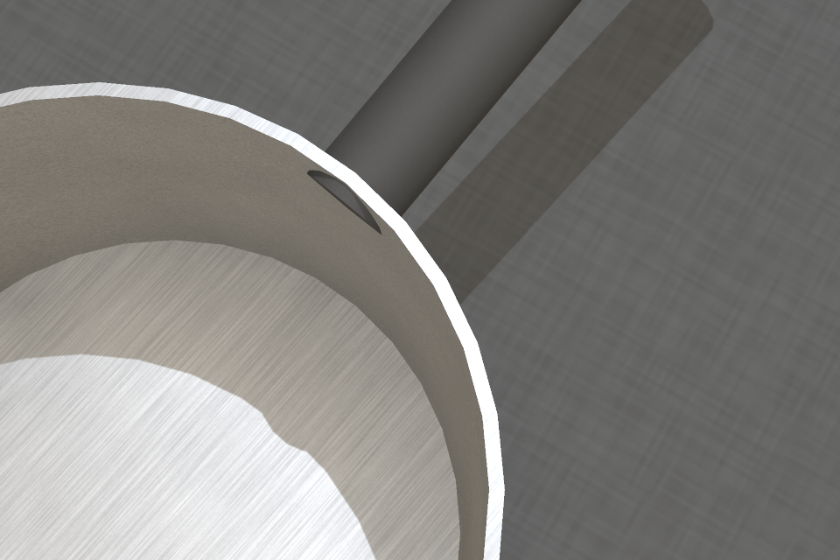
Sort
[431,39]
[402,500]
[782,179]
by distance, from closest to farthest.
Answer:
[431,39] → [402,500] → [782,179]

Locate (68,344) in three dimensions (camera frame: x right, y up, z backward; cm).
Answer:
(-9.5, -1.7, -35.3)

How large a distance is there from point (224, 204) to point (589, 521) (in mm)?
126

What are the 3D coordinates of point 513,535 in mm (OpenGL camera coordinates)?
(25, -67, -343)

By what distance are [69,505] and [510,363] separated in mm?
123

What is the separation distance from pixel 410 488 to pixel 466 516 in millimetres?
32

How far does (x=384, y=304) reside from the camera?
326 millimetres

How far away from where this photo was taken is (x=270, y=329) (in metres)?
0.354

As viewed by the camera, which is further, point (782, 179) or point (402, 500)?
point (782, 179)

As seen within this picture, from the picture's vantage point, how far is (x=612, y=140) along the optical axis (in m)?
0.374

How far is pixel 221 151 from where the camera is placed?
29.3 centimetres

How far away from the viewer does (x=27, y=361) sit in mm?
351

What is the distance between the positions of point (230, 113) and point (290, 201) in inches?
1.50

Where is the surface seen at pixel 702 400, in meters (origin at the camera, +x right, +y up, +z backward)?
(0.077, -0.033, -0.353)

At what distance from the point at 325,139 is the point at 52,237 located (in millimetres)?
81

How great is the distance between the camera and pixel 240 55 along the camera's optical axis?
381 millimetres

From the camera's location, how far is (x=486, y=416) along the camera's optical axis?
25.6cm

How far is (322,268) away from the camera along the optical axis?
13.54 inches

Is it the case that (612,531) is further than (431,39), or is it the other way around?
(612,531)

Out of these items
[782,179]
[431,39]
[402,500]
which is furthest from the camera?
[782,179]

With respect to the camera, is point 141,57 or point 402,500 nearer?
point 402,500

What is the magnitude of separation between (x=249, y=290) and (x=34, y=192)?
67 mm

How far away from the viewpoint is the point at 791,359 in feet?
1.169
